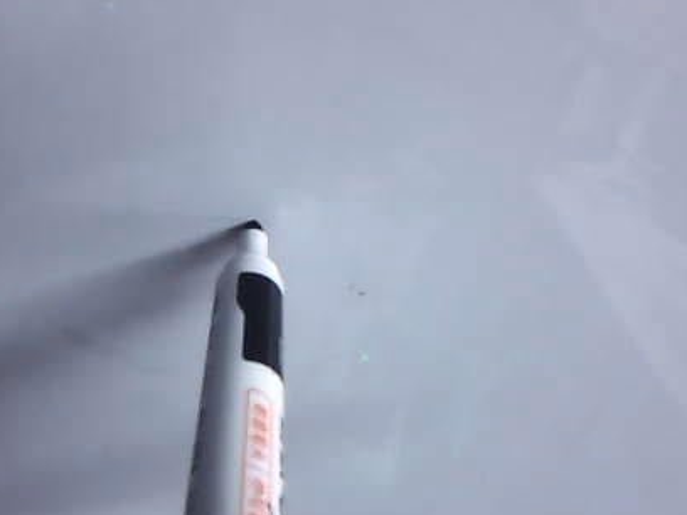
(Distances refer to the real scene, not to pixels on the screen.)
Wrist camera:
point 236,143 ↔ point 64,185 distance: 0.04 m
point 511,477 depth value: 0.20 m
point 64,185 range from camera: 0.18 m
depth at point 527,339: 0.19 m
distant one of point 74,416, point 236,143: point 74,416
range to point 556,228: 0.18 m
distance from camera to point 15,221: 0.19 m
